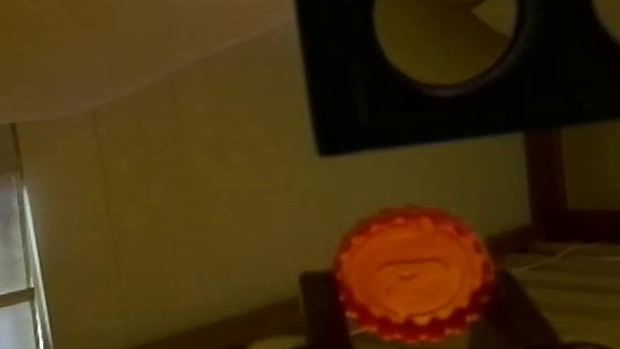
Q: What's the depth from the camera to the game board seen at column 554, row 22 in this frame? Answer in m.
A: 0.132 m
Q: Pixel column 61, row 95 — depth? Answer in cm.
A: 54.4 cm
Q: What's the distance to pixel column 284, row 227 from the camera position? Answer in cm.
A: 159.7 cm
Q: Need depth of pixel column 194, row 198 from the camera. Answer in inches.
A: 58.4 in
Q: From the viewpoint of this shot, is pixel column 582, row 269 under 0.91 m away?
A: no
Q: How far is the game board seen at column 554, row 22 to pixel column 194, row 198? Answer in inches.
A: 54.3 in
